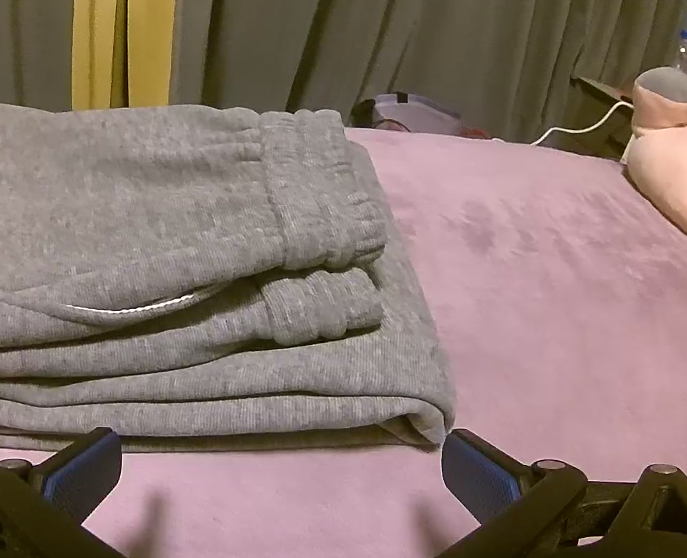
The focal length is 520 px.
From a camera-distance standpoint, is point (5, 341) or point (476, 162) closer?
point (5, 341)

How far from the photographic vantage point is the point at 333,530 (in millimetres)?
187

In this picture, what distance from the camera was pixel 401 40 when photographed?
1160mm

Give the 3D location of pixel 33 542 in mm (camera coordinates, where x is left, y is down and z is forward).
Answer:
(43, 37, 56)

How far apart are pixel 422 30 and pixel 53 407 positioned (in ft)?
4.02

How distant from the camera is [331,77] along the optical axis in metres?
1.17

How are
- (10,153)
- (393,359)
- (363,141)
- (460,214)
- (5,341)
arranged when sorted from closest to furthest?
(5,341)
(393,359)
(10,153)
(460,214)
(363,141)

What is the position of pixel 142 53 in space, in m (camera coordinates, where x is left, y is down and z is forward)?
(0.426, -0.503, 0.991)

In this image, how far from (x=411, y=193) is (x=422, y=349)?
0.707 feet

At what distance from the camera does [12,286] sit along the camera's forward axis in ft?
0.62

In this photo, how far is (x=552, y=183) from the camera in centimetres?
49.8

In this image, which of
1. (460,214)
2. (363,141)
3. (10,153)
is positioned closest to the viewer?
(10,153)

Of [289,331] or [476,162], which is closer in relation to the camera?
[289,331]

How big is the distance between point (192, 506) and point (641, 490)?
16.3cm

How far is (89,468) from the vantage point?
3.81 inches

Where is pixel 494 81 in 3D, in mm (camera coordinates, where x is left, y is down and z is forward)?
(-410, -524, 1259)

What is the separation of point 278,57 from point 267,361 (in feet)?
3.42

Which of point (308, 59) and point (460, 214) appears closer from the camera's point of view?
point (460, 214)

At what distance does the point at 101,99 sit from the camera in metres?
1.00

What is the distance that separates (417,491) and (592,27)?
1.43m

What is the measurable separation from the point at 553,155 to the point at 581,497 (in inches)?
23.01

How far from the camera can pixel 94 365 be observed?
0.610 ft

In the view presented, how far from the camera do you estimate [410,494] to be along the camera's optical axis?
0.21 meters
